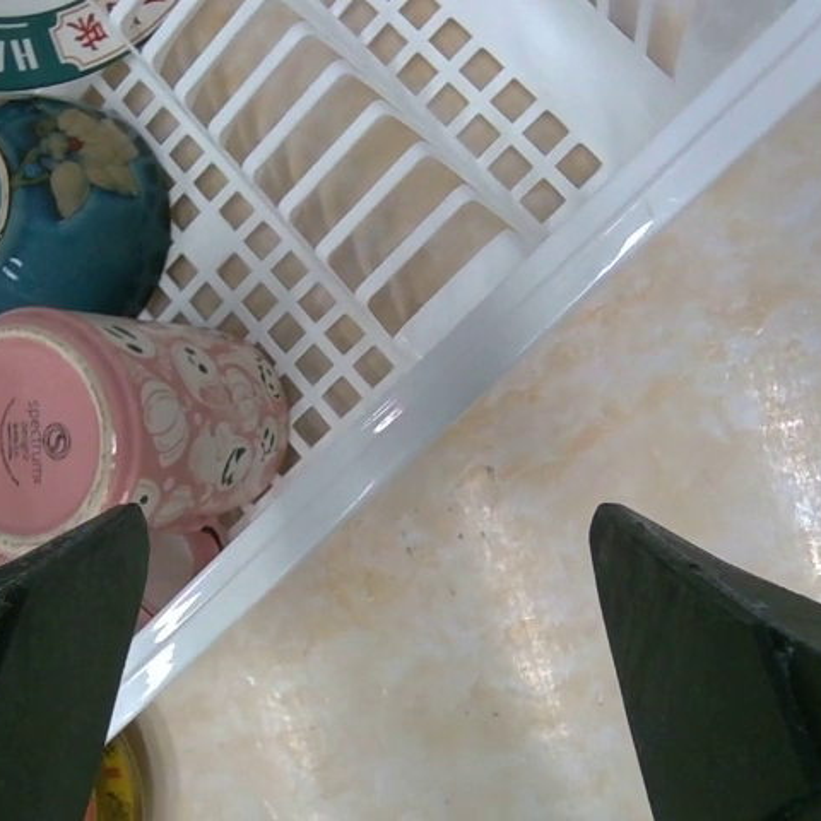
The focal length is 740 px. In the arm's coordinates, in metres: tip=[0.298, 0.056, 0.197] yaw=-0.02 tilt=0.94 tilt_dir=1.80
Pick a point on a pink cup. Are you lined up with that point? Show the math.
Pink cup: at (103, 411)
Going straight down, the gripper lands at: (508, 476)
Offset right in the picture ~ -0.106 m
Offset up in the picture ~ 0.024 m
Picture right, in the arm's axes = (cos(yaw), sin(yaw)) = (cos(-0.02), sin(-0.02)) = (1.000, -0.020)
Picture up, in the arm's axes = (-sin(yaw), cos(yaw)) = (0.020, 1.000)
Move = offset right * picture right + offset up * picture up = -0.106 * (1.000, -0.020) + 0.024 * (0.020, 1.000) = (-0.106, 0.026) m
Target = tip + move = (0.298, 0.056) + (-0.106, 0.026) = (0.192, 0.082) m
Distance to move = sqrt((-0.106)**2 + 0.026**2) = 0.109 m
Lined up (within 0.02 m)? 0.109 >= 0.02, so no
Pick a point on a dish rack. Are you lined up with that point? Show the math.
Dish rack: at (431, 154)
Going straight down, the gripper lands at: (508, 476)
Offset right in the picture ~ -0.031 m
Offset up in the picture ~ 0.140 m
Picture right, in the arm's axes = (cos(yaw), sin(yaw)) = (cos(-0.02), sin(-0.02)) = (1.000, -0.020)
Picture up, in the arm's axes = (-sin(yaw), cos(yaw)) = (0.020, 1.000)
Move = offset right * picture right + offset up * picture up = -0.031 * (1.000, -0.020) + 0.140 * (0.020, 1.000) = (-0.028, 0.141) m
Target = tip + move = (0.298, 0.056) + (-0.028, 0.141) = (0.270, 0.197) m
Distance to move = sqrt((-0.028)**2 + 0.141**2) = 0.144 m
Lined up (within 0.02 m)? 0.144 >= 0.02, so no
